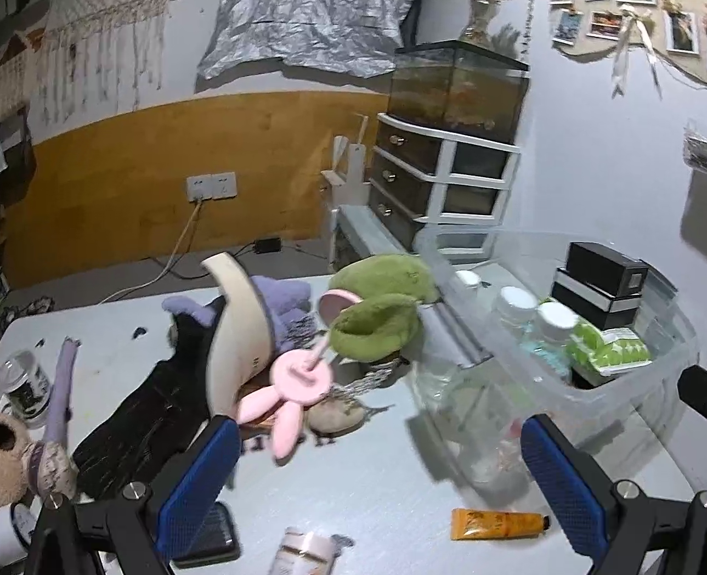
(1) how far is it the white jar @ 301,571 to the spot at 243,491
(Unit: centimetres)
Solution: Straight line: 12.1 centimetres.
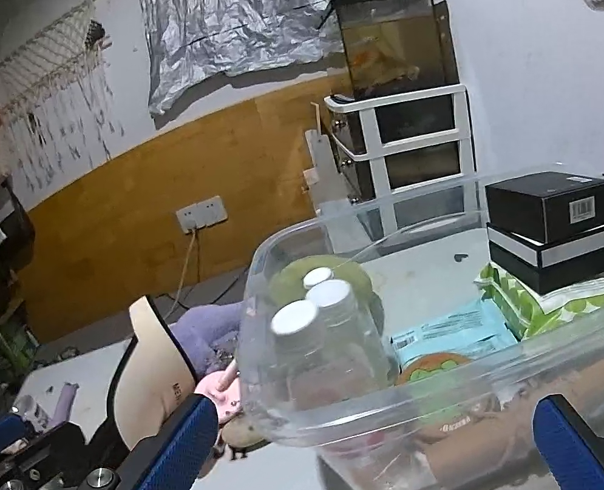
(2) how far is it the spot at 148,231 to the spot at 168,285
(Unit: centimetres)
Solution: Straight line: 20.8 centimetres.
